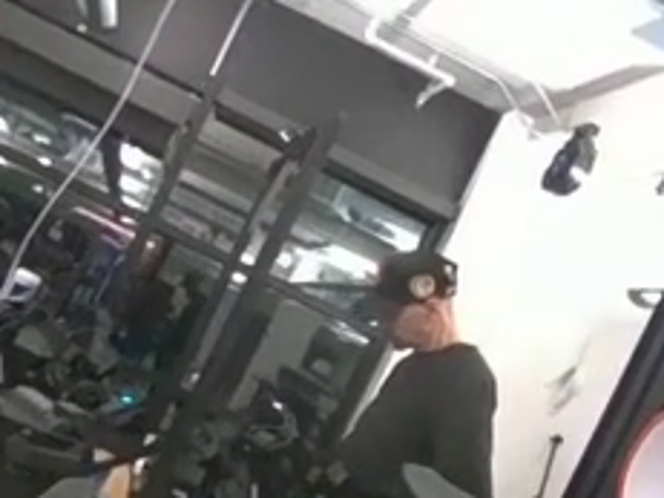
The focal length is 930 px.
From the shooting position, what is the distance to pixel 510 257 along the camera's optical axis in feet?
15.885

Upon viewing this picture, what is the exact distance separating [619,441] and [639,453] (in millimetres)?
280

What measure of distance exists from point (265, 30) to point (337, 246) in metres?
1.147

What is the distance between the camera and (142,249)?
4.595 meters

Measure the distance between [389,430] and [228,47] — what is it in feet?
9.979

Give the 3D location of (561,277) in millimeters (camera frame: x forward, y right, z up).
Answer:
(4832, 1096, -155)

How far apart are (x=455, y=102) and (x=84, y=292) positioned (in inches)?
83.63

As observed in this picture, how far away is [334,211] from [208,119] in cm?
80.4

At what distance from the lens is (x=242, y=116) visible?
4756 mm

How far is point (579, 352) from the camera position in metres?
4.814

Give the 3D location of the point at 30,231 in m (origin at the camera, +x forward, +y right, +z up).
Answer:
(4.469, -1.490, 0.093)

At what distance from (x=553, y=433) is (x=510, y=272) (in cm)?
83.0

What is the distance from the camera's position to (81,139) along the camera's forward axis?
4.593 m

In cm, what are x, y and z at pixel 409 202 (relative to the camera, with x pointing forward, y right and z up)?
(499.7, 37.5, 22.5)

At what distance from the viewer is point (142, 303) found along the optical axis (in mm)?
4578

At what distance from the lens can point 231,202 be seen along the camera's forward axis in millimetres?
4759

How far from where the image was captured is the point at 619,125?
4.760 m

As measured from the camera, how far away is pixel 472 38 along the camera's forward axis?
4571 millimetres
